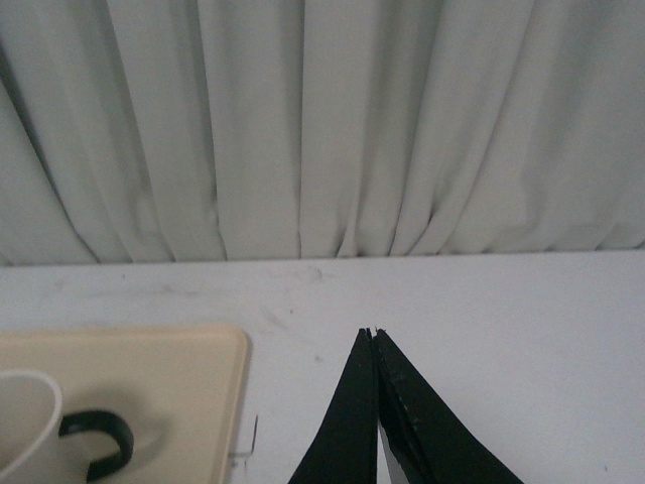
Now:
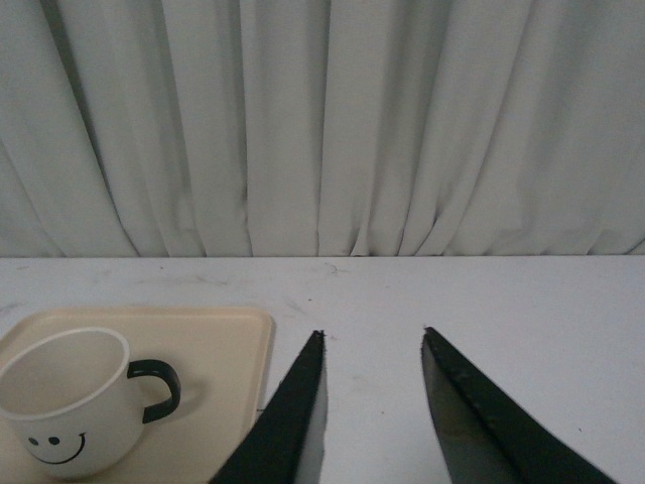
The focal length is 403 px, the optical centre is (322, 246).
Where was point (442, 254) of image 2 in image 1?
[439, 253]
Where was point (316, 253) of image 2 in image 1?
[299, 255]
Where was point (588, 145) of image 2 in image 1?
[603, 131]
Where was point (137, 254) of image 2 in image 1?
[96, 260]
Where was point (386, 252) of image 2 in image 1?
[376, 252]
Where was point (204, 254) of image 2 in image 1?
[172, 259]
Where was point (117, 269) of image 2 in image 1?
[72, 279]
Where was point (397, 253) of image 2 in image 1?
[389, 253]
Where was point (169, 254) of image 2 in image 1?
[133, 259]
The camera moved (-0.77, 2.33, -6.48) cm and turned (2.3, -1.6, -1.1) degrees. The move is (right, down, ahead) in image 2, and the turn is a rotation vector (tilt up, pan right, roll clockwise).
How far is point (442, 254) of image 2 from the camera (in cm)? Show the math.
Same point in image 1: (439, 253)
Lens distortion: small
With the camera's turn undone = (439, 253) rotated by (-2.3, 1.6, 1.1) degrees = (451, 272)
Shift in y = 272 - 254 = 18 px
Pixels from centre = 272 - 246 = 26 px
Depth = (focal length · move down - pixels from centre · move ahead) / shift = (403 · 2.33 - 26 · (-6.48)) / 18 = (938.99 - (-168.48)) / 18 = 1107.47 / 18 = 61.5 cm
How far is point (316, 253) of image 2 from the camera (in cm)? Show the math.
Same point in image 1: (299, 255)
Lens distortion: small
With the camera's turn undone = (299, 255) rotated by (-2.3, 1.6, 1.1) degrees = (310, 271)
Shift in y = 271 - 253 = 18 px
Pixels from centre = 271 - 246 = 25 px
Depth = (focal length · move down - pixels from centre · move ahead) / shift = (403 · 2.33 - 25 · (-6.48)) / 18 = (938.99 - (-162)) / 18 = 1100.99 / 18 = 61.2 cm
